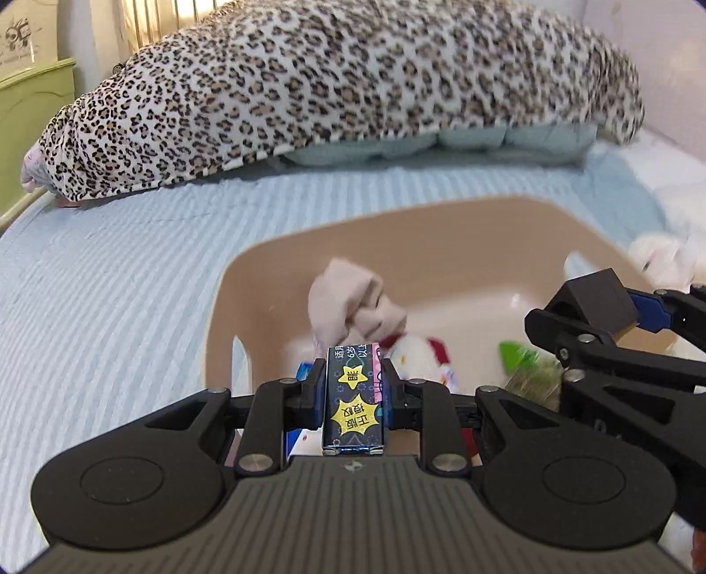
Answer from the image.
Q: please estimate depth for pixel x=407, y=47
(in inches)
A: The depth is 16.9 in.
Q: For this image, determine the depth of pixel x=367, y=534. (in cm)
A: 4.2 cm.
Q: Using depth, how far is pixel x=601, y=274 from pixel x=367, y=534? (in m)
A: About 0.155 m.
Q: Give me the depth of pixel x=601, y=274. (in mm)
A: I'd say 129 mm.
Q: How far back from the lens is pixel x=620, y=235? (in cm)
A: 39.9 cm.
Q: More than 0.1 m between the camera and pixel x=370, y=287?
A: yep
